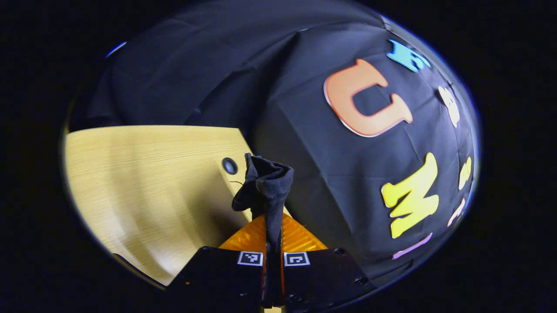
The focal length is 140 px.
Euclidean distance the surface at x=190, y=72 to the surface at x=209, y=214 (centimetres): 58
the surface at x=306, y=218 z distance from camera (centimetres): 45
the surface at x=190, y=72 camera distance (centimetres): 37
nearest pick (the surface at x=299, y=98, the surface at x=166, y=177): surface at x=166, y=177
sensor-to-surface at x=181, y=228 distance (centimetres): 17
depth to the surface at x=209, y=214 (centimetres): 24
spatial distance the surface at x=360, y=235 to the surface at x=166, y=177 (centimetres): 62
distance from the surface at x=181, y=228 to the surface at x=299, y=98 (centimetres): 48
